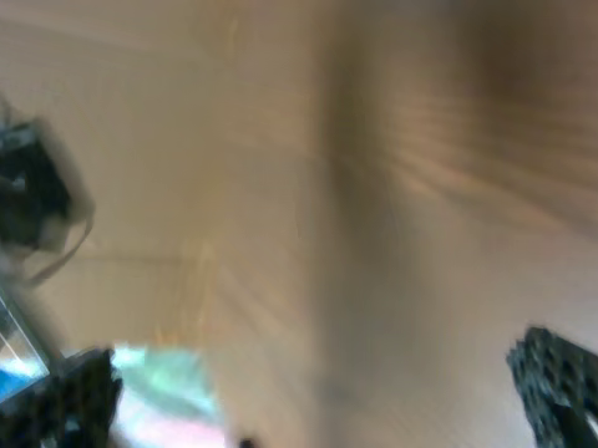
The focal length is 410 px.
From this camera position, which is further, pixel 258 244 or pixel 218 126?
pixel 218 126

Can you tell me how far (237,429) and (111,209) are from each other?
0.440m

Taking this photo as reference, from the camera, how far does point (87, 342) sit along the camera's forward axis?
79.2 cm

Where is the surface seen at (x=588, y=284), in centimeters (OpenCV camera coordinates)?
(13.4, 2.8, 18.4)

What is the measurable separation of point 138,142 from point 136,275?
0.260m

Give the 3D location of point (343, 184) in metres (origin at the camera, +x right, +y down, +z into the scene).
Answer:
(0.039, -0.034, 0.352)

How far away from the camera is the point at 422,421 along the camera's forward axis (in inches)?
10.71

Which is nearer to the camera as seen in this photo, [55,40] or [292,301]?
[292,301]

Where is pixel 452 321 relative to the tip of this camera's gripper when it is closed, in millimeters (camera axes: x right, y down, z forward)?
(96, 27, 156)

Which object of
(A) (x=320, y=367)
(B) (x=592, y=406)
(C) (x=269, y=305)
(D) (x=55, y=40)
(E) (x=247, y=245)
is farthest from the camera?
(D) (x=55, y=40)

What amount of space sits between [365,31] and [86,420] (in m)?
0.326

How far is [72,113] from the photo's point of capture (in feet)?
2.178

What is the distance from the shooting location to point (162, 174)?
0.755 metres

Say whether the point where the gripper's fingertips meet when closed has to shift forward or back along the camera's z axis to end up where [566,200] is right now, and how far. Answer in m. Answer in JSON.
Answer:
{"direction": "forward", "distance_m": 0.098}

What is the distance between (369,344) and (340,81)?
224mm

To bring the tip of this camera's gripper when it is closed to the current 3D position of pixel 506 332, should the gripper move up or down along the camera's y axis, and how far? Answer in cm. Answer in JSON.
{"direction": "down", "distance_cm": 2.5}

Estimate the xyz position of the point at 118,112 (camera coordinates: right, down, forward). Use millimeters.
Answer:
(-310, -192, 693)

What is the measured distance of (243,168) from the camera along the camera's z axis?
1.821 ft

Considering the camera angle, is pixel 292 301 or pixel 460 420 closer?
pixel 460 420

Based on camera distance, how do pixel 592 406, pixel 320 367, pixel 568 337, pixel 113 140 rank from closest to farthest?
pixel 592 406, pixel 568 337, pixel 320 367, pixel 113 140

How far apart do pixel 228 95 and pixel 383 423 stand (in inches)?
19.19

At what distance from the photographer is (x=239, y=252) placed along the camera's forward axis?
0.565 m

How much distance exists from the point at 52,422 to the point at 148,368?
880 millimetres

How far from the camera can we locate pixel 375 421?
1.032 feet

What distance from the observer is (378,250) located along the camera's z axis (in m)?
0.312

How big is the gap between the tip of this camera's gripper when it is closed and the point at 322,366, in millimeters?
305

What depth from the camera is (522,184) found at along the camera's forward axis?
8.34 inches
